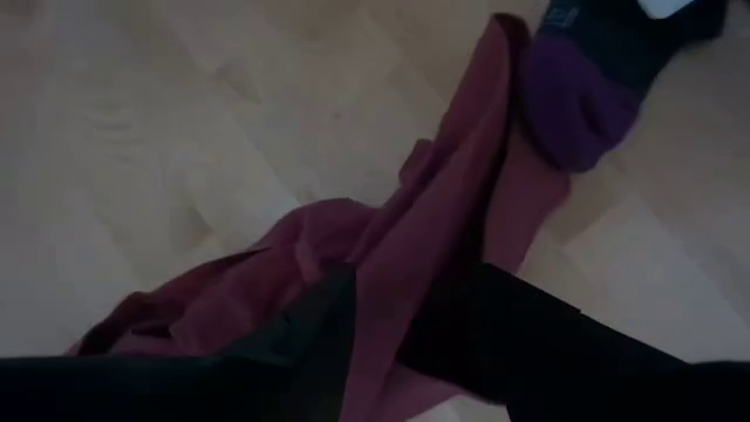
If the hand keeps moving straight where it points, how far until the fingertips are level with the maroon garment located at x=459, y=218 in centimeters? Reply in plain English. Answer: Only counting the approach direction, the maroon garment is forward of the fingertip plane by 2.2 centimetres.
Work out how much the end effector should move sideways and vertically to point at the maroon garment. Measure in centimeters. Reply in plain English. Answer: To line the gripper up with the maroon garment, it should move 1.7 centimetres to the right and 0.9 centimetres up.
